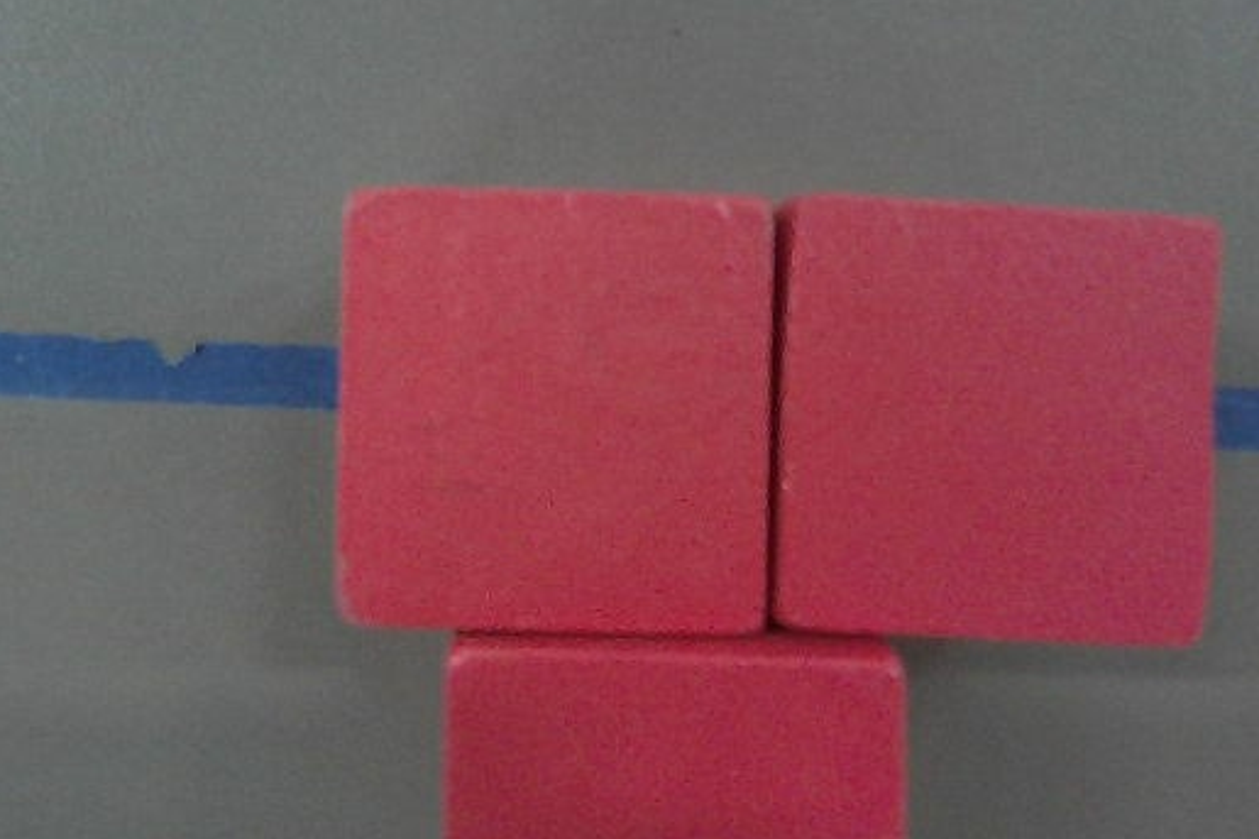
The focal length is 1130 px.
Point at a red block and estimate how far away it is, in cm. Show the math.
Pixel: (998, 368)
Edge pixels: (782, 413), (1212, 426)
Span in pixels = sqrt((1212 - 782)^2 + (426 - 413)^2) = 430 px
Actual span: about 5.0 cm
Depth = focal length * actual span / span in pixels = 1130 * 5.0 / 430 = 13.1 cm
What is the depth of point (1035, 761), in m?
0.181
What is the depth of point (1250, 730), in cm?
18.1
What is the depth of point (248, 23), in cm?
18.0
